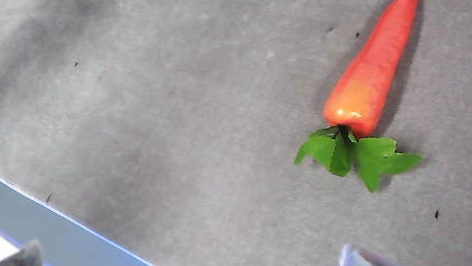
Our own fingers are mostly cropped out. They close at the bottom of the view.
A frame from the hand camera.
Query: If you want to line up with the carrot at 371,68, is it a left or a right move?
1) right
2) left
Result: 1
Query: End effector frame, image vertical: up or down toward the carrot at 371,68?
1) down
2) up
Result: 2
Query: the depth at the carrot at 371,68?
1) 175 millimetres
2) 333 millimetres
Result: 2
